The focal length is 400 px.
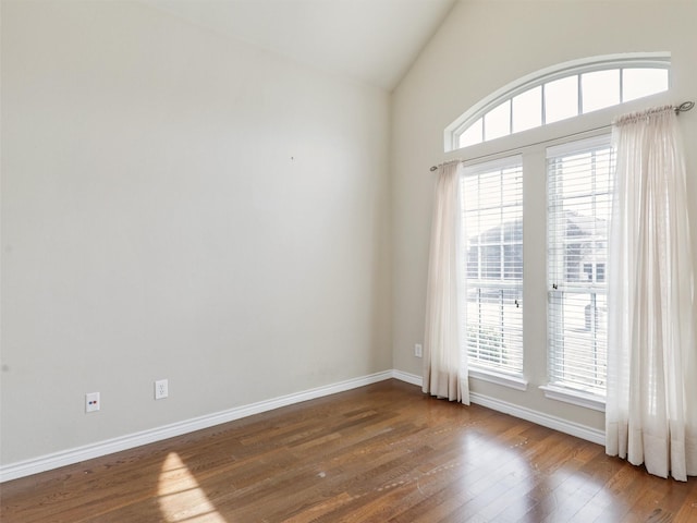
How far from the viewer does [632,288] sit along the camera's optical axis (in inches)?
96.9

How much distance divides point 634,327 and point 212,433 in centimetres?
293

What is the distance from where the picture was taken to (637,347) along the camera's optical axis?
2.41m

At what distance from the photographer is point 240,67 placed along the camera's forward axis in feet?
10.5

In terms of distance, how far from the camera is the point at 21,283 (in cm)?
235

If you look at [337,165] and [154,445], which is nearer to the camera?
[154,445]

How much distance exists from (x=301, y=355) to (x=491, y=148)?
8.08 ft

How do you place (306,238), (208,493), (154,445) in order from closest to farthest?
(208,493) < (154,445) < (306,238)

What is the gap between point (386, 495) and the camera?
212cm

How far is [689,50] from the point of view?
93.2 inches

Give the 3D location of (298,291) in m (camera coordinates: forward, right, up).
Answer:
(3.57, -0.45, -0.27)

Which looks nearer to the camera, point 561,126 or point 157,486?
point 157,486

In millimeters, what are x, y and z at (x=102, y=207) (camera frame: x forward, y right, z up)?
(2600, -1615, 355)

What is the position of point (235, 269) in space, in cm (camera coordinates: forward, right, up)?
(318, -91, -7)

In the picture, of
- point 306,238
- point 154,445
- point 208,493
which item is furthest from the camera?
point 306,238

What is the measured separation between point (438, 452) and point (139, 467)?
1877 mm

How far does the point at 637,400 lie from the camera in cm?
241

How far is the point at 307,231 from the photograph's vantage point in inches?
143

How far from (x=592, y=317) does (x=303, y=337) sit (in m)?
2.31

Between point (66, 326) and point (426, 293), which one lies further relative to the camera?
point (426, 293)

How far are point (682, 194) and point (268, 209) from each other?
112 inches

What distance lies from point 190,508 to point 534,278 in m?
2.74

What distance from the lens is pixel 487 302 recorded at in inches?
136
